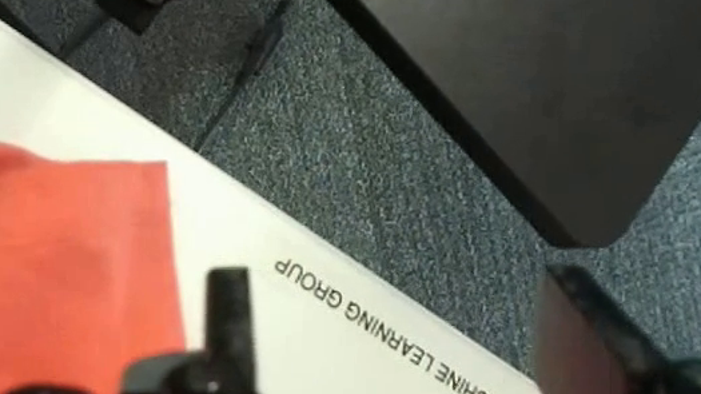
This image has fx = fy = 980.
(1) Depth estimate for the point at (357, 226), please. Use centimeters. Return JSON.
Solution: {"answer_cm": 121.3}
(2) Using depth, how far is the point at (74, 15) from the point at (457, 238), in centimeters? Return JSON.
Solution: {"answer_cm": 55.3}
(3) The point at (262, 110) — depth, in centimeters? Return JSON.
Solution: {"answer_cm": 117.0}
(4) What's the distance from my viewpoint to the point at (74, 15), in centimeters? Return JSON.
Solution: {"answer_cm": 109.9}
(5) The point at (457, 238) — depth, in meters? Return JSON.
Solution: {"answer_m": 1.282}
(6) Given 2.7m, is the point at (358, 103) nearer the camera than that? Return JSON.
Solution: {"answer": true}
